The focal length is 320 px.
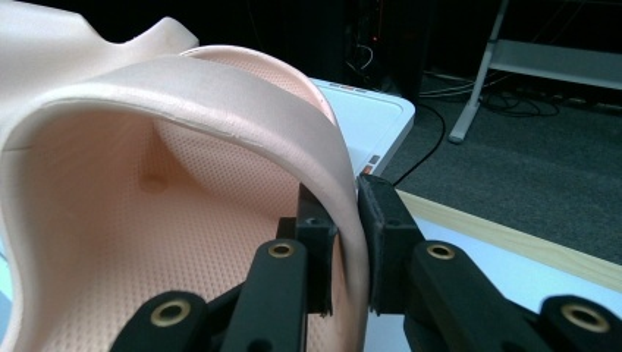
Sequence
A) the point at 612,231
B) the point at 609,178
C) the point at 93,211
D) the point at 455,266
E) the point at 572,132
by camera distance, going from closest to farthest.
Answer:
the point at 455,266, the point at 93,211, the point at 612,231, the point at 609,178, the point at 572,132

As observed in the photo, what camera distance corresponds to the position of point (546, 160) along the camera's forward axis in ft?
4.773

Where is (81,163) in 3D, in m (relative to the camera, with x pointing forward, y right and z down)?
(0.113, -0.082, -0.004)

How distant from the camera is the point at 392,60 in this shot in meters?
1.796

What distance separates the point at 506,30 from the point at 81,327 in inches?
78.85

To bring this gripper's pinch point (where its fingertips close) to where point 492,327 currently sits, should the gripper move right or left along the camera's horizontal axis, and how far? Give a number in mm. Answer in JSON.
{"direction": "right", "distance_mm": 19}

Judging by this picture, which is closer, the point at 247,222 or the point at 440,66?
the point at 247,222

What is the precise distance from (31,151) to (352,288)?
9.3cm

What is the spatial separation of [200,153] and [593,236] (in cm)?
148.0

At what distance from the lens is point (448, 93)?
1920 mm

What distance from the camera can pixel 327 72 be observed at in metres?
1.631

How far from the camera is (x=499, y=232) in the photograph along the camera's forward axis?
0.394 metres

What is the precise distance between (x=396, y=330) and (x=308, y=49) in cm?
146.6

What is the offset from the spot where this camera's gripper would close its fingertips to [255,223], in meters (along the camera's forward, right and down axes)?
(0.062, -0.039, 0.020)

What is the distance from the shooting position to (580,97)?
1766mm

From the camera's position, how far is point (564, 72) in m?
1.514

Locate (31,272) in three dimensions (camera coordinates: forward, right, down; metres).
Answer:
(0.100, -0.088, 0.030)

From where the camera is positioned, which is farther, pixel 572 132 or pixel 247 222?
pixel 572 132

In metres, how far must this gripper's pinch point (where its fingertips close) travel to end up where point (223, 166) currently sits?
0.082

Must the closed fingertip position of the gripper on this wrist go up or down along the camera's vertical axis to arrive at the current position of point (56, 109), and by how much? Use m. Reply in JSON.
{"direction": "up", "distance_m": 0.023}

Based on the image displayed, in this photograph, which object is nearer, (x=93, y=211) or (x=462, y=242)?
(x=93, y=211)

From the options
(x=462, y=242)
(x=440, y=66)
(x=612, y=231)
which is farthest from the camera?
(x=440, y=66)

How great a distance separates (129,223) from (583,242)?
1465mm

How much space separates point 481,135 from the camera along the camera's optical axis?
64.05 inches

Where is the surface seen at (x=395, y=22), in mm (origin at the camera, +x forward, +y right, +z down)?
(1643, 438, -793)

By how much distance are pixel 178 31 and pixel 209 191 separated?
0.381 feet

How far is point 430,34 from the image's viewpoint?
1.348 m
